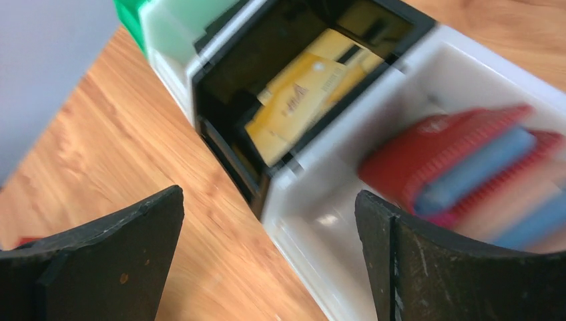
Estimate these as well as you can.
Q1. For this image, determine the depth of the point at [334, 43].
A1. About 10.6 inches from the camera.

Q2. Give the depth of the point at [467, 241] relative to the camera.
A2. The point at [467, 241] sits about 3.2 inches away.

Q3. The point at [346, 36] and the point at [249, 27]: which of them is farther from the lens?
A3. It would be the point at [346, 36].

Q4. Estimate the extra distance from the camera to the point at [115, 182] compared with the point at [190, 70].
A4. It's 4.4 inches farther away.

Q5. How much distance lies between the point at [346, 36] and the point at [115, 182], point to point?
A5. Estimated: 12.4 inches.

